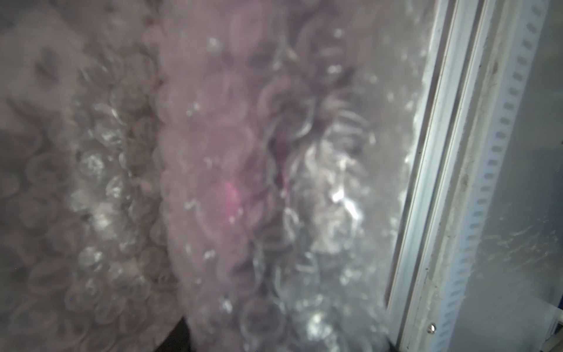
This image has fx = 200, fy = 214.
the bubble wrap at (59, 175) alignment move from the gripper axis: left: 0.067 metres, up: 0.061 metres
camera range to the bubble wrap at (59, 175): 0.061 metres
